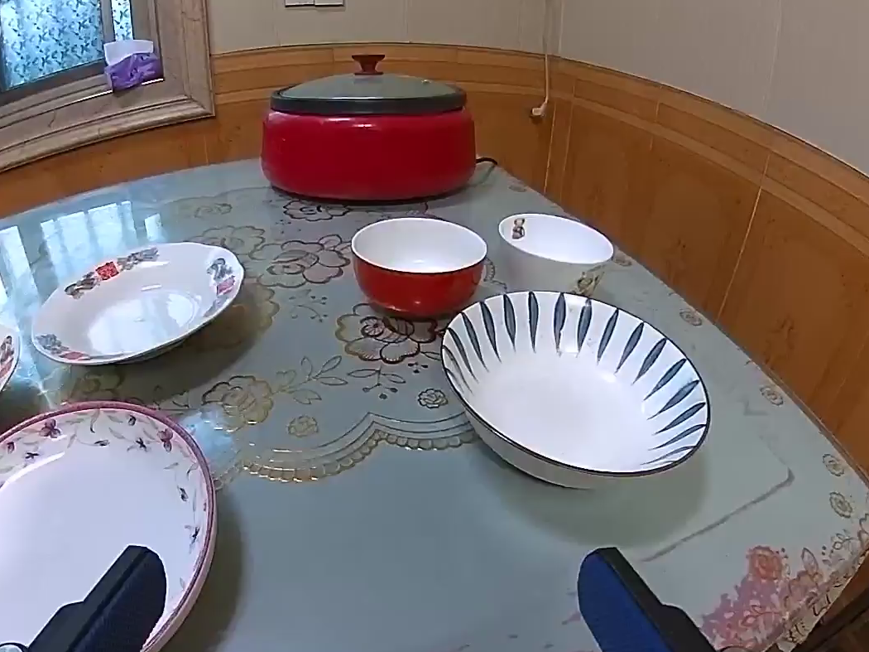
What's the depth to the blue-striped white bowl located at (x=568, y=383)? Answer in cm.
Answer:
I'd say 35.8 cm.
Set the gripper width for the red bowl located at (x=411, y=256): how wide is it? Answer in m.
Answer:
0.103 m, roughly.
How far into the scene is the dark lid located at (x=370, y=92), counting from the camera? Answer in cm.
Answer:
It's about 58.0 cm away.
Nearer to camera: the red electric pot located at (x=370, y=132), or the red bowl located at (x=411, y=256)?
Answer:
That would be the red bowl.
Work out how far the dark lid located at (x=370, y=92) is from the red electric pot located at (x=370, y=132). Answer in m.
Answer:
About 0.069 m, straight-line.
